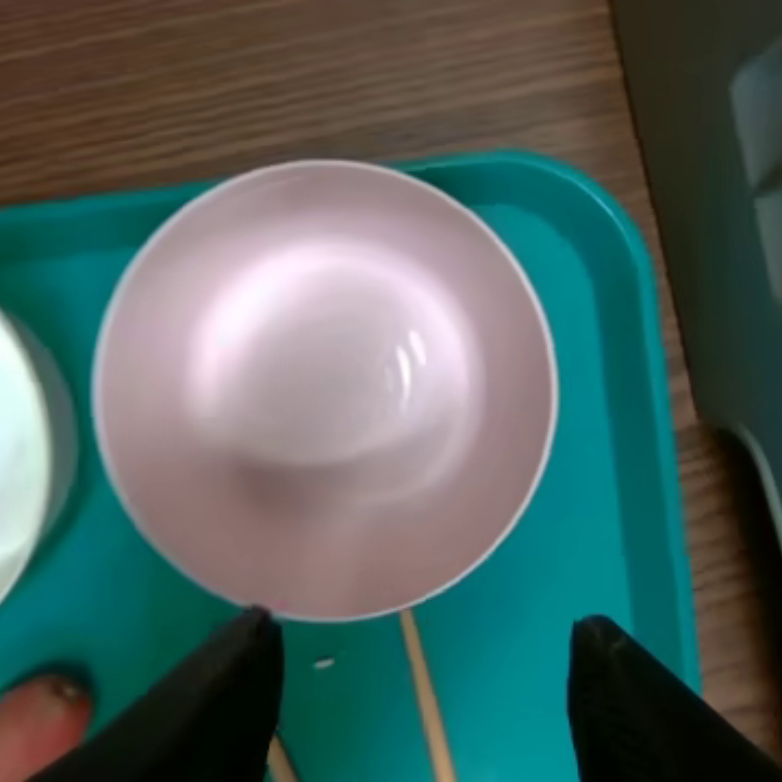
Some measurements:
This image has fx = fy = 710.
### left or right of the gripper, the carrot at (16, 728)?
Left for the carrot at (16, 728).

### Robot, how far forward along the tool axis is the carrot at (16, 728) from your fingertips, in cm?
I'd say 6.9 cm.

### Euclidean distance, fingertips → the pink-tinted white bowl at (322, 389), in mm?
roughly 133 mm

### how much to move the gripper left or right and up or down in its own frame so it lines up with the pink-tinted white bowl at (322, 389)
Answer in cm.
It's 3.2 cm left and 2.3 cm down in the gripper's frame.

